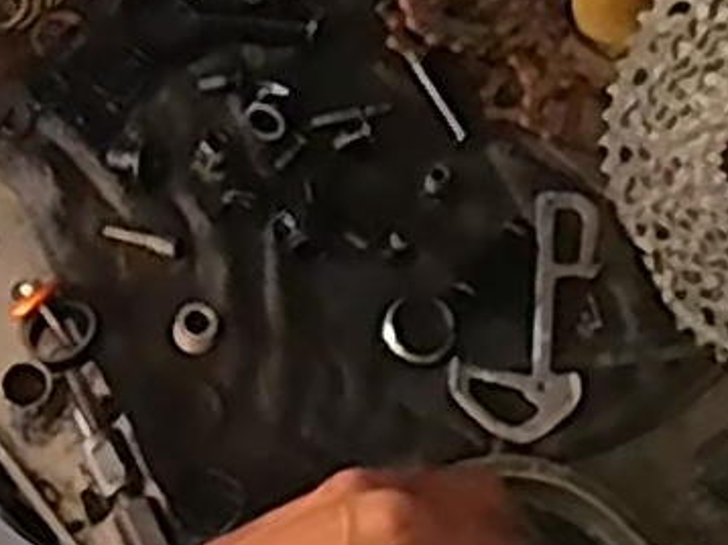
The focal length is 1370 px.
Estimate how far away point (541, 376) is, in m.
0.65
